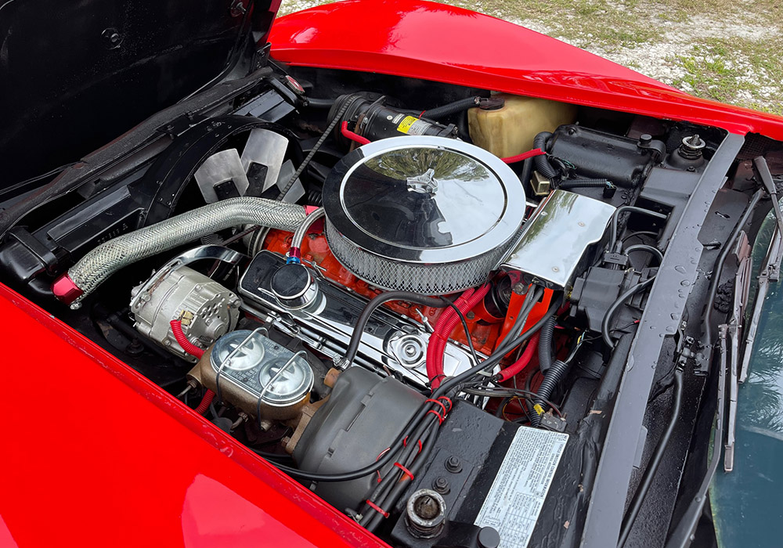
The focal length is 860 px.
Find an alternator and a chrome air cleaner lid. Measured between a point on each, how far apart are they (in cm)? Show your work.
Alternator: pixel (185, 306), depth ≈ 145.0 cm
Chrome air cleaner lid: pixel (422, 213), depth ≈ 146.3 cm
Offset across the image ≈ 42.9 cm
Depth offset = 146.3 − 145.0 = 1.3 cm
Total distance = √(offset across the image² + depth offset²) = √(42.9² + 1.3²) = 42.9 cm
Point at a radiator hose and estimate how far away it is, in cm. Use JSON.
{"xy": [171, 239], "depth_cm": 149.3}
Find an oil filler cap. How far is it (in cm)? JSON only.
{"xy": [294, 286], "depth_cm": 148.5}
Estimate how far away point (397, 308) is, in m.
1.547
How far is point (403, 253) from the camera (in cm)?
141.2
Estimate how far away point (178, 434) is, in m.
1.209
